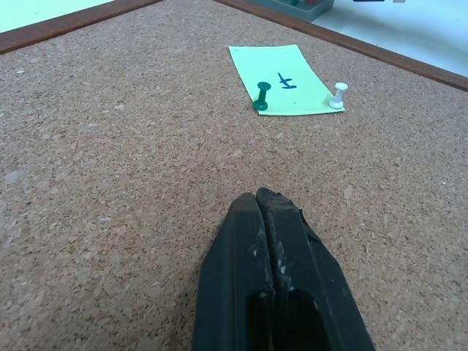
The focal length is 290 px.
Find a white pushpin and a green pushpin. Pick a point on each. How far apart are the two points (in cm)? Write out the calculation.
White pushpin: at (338, 96), depth ~ 15.9 cm
Green pushpin: at (261, 97), depth ~ 14.7 cm
Gap in the image plane ~ 4.4 cm
Depth gap = 15.9 - 14.7 = 1.2 cm
Distance = sqrt(gap in the image plane**2 + depth gap**2) = sqrt(4.4**2 + 1.2**2) = 4.6 cm
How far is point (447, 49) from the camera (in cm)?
26.8
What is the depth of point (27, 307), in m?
0.077
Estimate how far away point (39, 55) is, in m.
0.157
